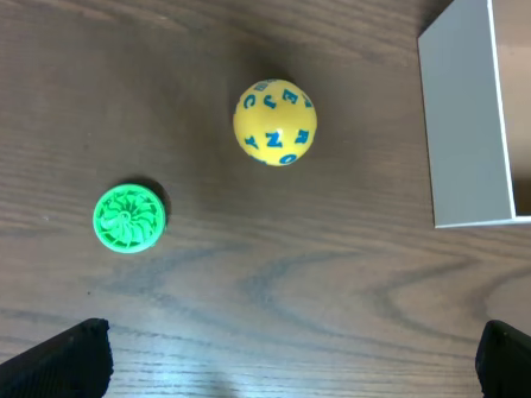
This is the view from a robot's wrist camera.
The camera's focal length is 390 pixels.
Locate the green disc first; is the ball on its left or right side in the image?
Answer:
Right.
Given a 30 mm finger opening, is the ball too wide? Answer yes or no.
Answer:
Yes.
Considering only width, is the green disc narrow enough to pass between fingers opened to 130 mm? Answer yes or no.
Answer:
Yes.
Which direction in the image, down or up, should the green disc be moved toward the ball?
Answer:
Up.
